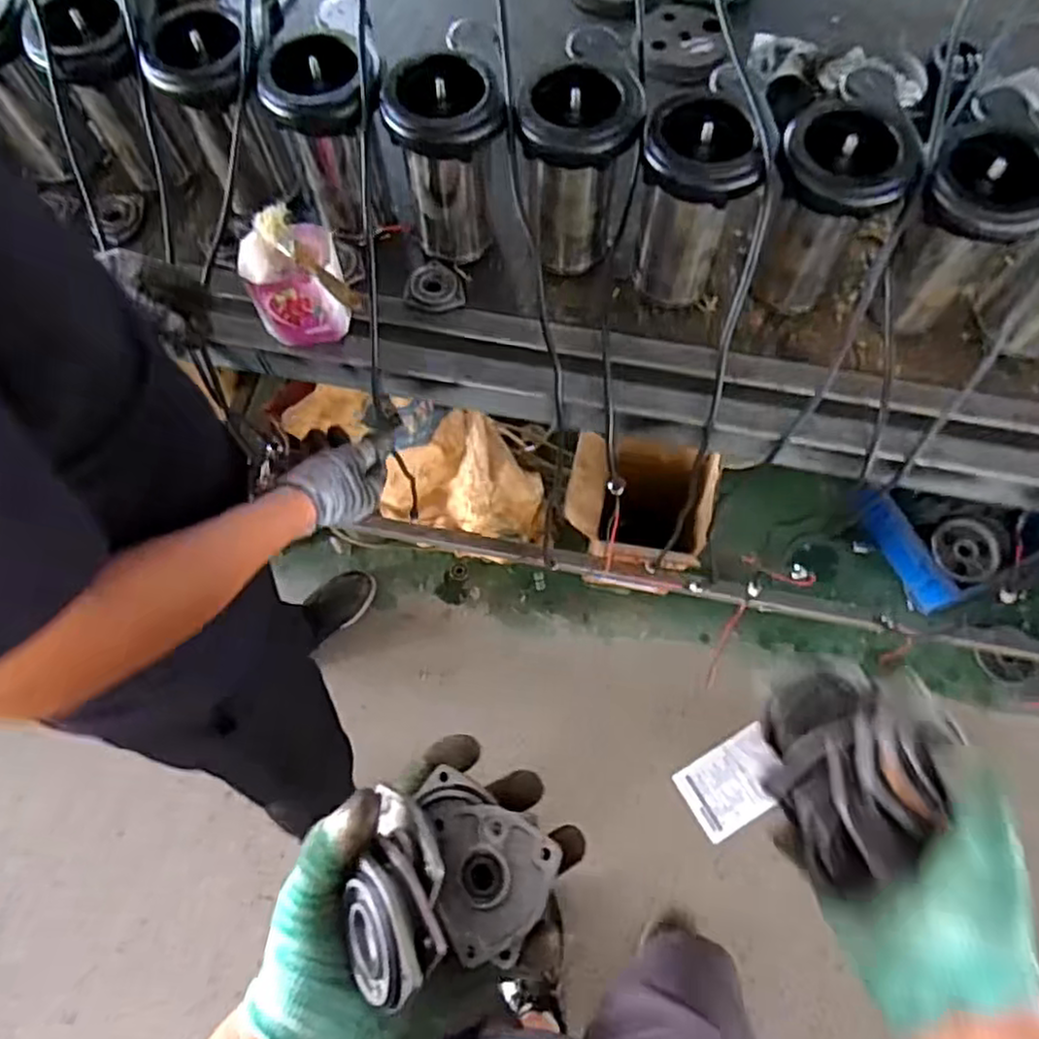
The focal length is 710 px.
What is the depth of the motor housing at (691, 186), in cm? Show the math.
Endpoints: (705, 91), (688, 308)
Physical size ≈ 22.3 cm
Apparent size = √((705 − 688)² + (308 − 91)²) = 218 px
Depth = focal length × physical size / apparent size = 710 × 22.3 / 218 = 72.6 cm
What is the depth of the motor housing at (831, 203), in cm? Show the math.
Endpoints: (839, 98), (797, 315)
Physical size ≈ 22.2 cm
Apparent size = √((839 − 797)² + (315 − 98)²) = 221 px
Depth = focal length × physical size / apparent size = 710 × 22.2 / 221 = 71.3 cm
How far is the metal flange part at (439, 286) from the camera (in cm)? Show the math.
Endpoints: (404, 288), (466, 288)
Physical size ≈ 7.0 cm
Apparent size = 466 − 404 = 62 px
Depth = focal length × physical size / apparent size = 710 × 7.0 / 62 = 80.2 cm
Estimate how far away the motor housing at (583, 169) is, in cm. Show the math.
Endpoints: (581, 62), (581, 276)
Physical size ≈ 22.5 cm
Apparent size = 276 − 62 = 214 px
Depth = focal length × physical size / apparent size = 710 × 22.5 / 214 = 74.6 cm
